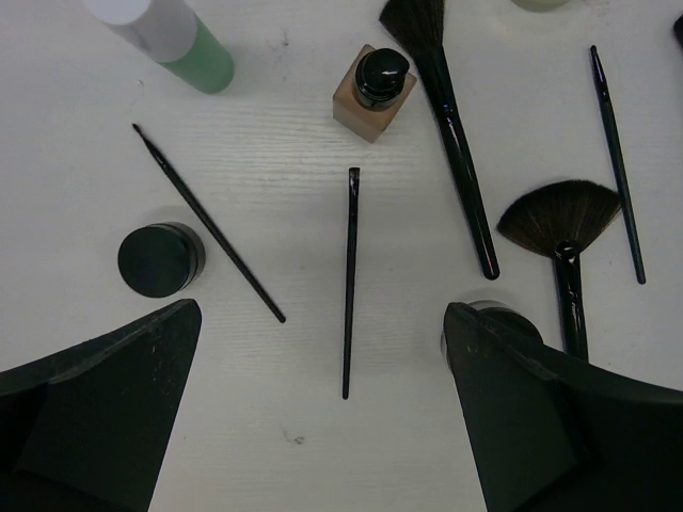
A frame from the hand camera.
If air were blown at the thin brush seen at x=155, y=152 from the photo's middle outward, which way would the thin brush seen at x=155, y=152 be pushed, left or right?
=> left
Facing the same way as the lens, would the thin brush seen at x=155, y=152 be off to your right or left?
=> left
Pulled directly away from the camera, would the thin brush seen at x=155, y=152 lead the way ahead of the tan bottle seen at x=378, y=82?
=> yes
If grasping right here misses the black brush seen at x=413, y=21, was the gripper too far to the right or left in the camera view?
=> left
Cutting a taut straight cable from the camera to each object, which object, the thin brush seen at x=155, y=152 or the tan bottle seen at x=378, y=82, gets the shorter cable?
=> the tan bottle
